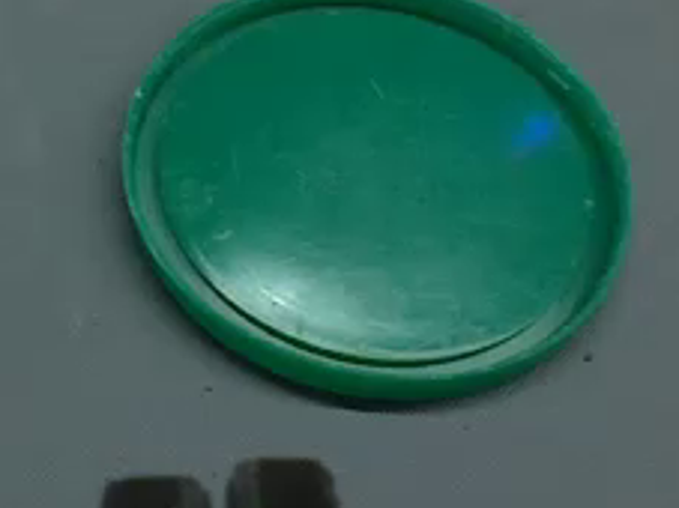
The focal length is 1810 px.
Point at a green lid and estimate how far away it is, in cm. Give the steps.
Position in the image: (378, 183)
Edges: (127, 188), (629, 188)
Size in the image = 629 − 127 = 502 px
Physical size ≈ 8.9 cm
Distance from the camera = focal length × physical size ÷ size in the image = 1810 × 8.9 ÷ 502 = 32.1 cm
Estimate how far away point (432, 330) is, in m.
0.30
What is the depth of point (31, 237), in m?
0.32
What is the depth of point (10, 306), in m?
0.31
